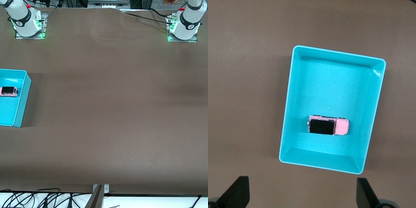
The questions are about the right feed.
<question>will need to grip the bin at (288,108), how wide is it
[cm]</question>
<answer>24.0 centimetres.</answer>
<question>what depth is the jeep at (328,126) at
[cm]</question>
<answer>54.3 centimetres.</answer>
<question>Judging from the image, how far is the jeep at (328,126) from the bin at (288,108), in cm?</question>
<answer>12.9 centimetres.</answer>
